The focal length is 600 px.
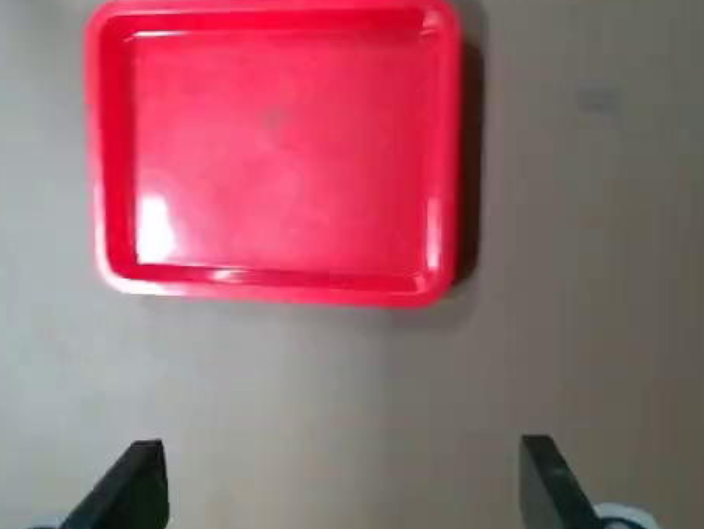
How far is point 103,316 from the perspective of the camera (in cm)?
61.4

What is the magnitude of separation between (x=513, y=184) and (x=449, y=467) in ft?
0.889

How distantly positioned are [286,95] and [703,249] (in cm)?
38.6

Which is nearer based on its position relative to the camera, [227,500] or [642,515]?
[642,515]

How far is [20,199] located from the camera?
1.997ft

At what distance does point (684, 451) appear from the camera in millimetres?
528

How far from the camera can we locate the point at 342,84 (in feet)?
1.728

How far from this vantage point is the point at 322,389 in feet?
1.914

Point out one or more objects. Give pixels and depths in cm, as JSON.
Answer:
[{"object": "red tray", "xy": [278, 142], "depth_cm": 54.7}]

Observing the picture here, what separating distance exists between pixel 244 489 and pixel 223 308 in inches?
7.29

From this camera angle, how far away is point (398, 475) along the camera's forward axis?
0.584 metres

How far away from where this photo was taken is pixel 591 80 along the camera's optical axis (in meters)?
0.488

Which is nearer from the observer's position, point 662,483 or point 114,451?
point 662,483

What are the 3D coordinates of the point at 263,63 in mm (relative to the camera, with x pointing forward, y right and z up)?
(536, -79, 182)

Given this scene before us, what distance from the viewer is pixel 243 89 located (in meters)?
0.544

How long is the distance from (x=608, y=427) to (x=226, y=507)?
381 millimetres

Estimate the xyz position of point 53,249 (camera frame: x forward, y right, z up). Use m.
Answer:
(0.611, -0.296, 0.015)

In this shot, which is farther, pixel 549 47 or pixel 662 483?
pixel 662 483
